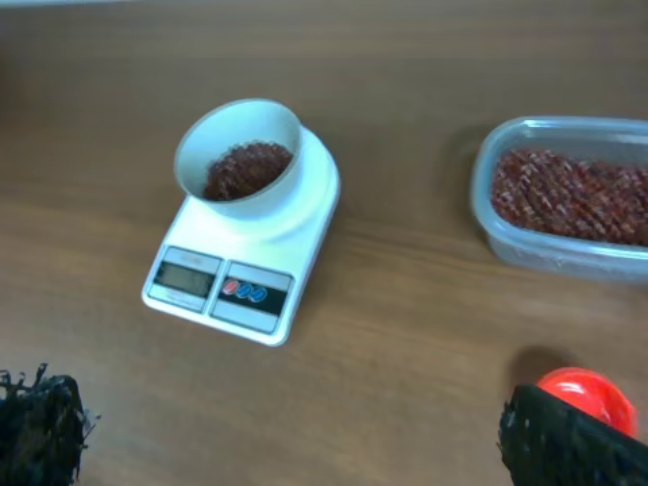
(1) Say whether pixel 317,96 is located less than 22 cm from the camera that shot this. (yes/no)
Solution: no
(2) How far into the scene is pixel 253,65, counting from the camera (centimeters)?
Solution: 58.4 cm from the camera.
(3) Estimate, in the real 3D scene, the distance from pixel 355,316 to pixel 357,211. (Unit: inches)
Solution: Around 4.3 in.
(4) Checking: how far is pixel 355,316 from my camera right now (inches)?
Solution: Depth: 15.1 in.
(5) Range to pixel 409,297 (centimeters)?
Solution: Roughly 38.3 cm from the viewpoint.
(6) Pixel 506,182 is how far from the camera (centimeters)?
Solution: Around 35.8 cm.
